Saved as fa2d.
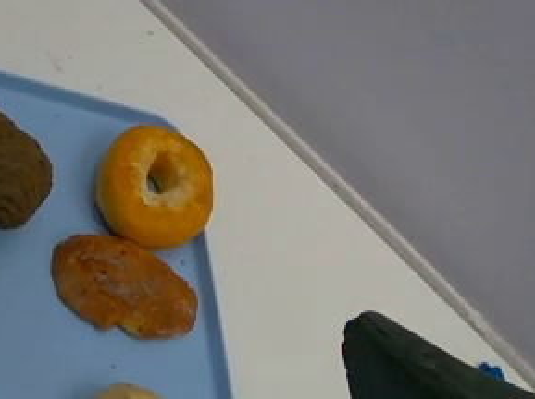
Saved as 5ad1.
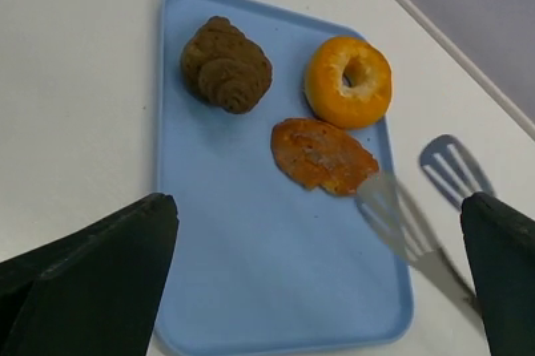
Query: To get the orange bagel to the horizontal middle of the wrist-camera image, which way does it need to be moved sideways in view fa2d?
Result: Right
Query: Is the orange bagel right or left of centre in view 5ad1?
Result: Right
